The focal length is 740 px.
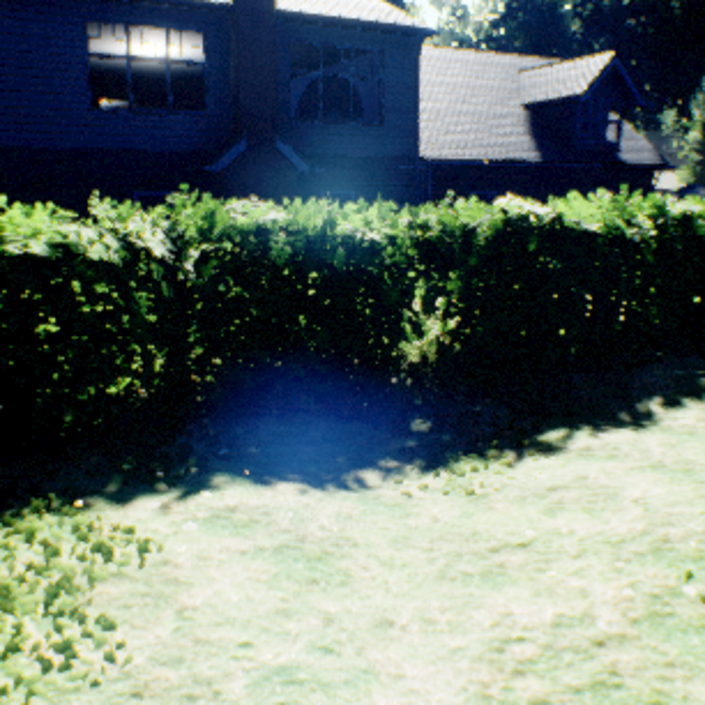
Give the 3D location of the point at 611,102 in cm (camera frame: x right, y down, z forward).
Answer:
(878, -860, 2506)

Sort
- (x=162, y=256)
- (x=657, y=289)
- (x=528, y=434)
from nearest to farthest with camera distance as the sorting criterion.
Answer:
(x=162, y=256) → (x=528, y=434) → (x=657, y=289)

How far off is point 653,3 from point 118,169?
144 feet

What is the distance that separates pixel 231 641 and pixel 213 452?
9.81 ft

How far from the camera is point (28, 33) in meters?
15.1

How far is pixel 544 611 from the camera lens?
4883mm

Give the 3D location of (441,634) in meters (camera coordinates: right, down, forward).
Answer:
(0.51, 1.66, 4.52)

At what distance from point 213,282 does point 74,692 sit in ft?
16.4

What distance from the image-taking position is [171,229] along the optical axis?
27.1ft

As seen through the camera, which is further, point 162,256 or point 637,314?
point 637,314

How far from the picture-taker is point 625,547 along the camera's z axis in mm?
5723

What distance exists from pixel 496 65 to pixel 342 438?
2259 centimetres

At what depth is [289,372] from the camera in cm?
844

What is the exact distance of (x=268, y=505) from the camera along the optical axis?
19.9 feet

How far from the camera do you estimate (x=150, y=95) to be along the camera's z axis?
29.6 m

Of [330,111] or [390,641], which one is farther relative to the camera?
[330,111]

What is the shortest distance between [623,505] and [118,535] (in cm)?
413

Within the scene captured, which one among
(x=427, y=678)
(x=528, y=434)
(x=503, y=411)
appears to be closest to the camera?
(x=427, y=678)

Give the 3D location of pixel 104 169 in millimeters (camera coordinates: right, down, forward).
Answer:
(-5697, -4235, 16415)

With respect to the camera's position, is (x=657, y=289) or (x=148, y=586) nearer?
(x=148, y=586)

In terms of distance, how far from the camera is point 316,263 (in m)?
8.73

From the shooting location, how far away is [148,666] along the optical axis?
396cm

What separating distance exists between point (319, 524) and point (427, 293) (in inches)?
173
